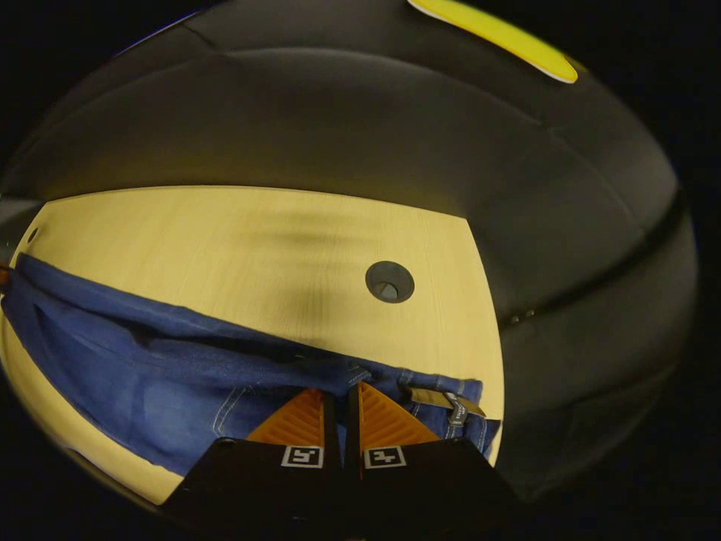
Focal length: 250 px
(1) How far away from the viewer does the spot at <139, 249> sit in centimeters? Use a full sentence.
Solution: The distance between the camera and the spot at <139, 249> comes out to 21.7 cm.
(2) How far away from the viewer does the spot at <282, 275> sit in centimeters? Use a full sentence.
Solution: The distance between the camera and the spot at <282, 275> comes out to 24.8 cm.
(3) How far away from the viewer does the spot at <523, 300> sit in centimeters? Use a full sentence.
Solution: The distance between the camera and the spot at <523, 300> comes out to 40.5 cm.
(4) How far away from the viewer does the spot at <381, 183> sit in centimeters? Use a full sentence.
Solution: The distance between the camera and the spot at <381, 183> comes out to 31.4 cm.
